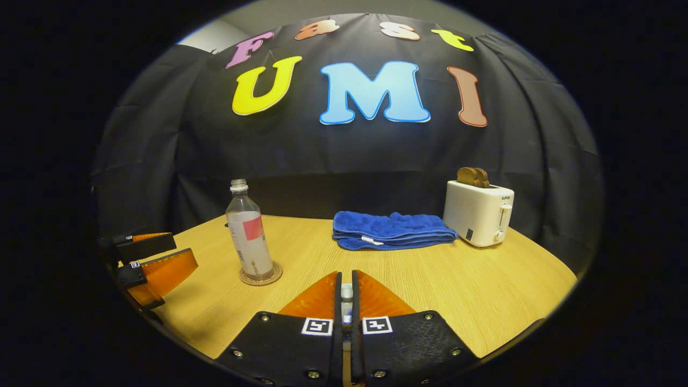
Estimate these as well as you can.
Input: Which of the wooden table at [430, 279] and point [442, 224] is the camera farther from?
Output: Point [442, 224].
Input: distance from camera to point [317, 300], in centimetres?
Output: 9.0 centimetres.
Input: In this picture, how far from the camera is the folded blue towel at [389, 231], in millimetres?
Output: 448 millimetres.
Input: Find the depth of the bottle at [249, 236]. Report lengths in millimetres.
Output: 236 millimetres.
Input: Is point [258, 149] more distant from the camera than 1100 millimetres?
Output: No.
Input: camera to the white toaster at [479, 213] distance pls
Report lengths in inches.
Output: 12.7 inches.
